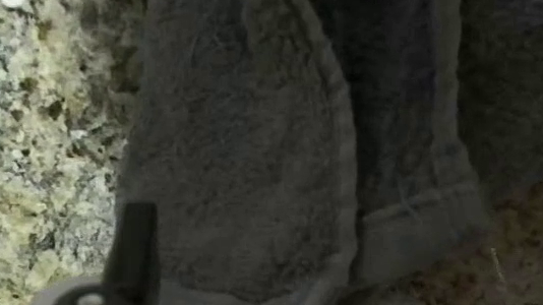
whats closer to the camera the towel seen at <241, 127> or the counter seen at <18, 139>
the towel
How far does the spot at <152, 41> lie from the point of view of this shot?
283 millimetres
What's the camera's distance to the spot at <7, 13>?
305 millimetres
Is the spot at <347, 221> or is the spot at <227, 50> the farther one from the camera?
the spot at <227, 50>
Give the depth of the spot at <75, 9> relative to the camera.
305 millimetres
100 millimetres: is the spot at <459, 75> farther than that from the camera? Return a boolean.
true
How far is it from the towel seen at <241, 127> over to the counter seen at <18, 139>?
137 millimetres
